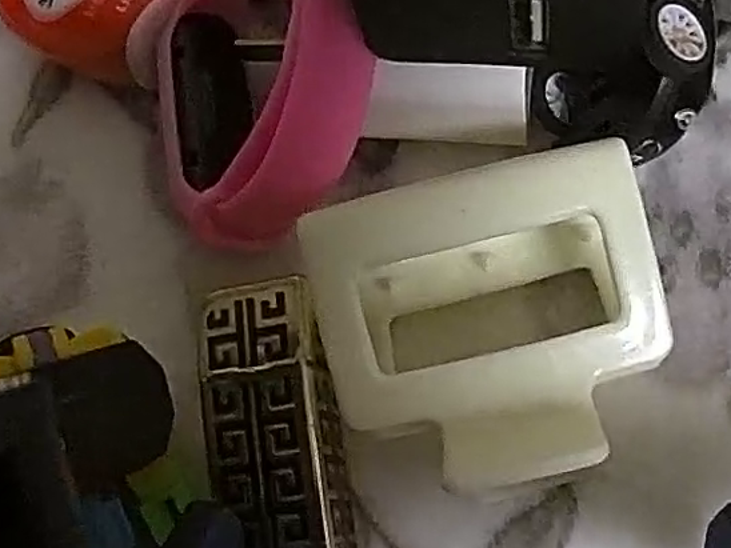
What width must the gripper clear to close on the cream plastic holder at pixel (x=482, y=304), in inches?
1.9 inches
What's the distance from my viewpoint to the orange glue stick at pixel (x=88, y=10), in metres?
0.147 metres
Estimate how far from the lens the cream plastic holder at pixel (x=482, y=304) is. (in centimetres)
14.2 centimetres
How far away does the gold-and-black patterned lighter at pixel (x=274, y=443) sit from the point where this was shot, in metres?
0.125 metres
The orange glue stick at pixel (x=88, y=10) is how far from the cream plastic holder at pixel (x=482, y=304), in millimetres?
100 millimetres
